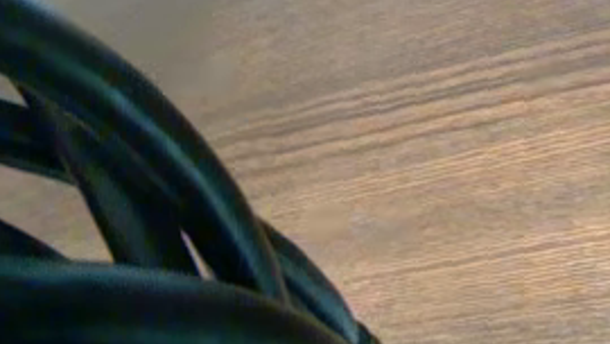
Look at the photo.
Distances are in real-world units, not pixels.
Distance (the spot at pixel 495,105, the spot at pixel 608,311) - 4.6 inches
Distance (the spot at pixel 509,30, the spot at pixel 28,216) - 12.7 inches
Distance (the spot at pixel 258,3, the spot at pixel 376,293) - 7.7 inches
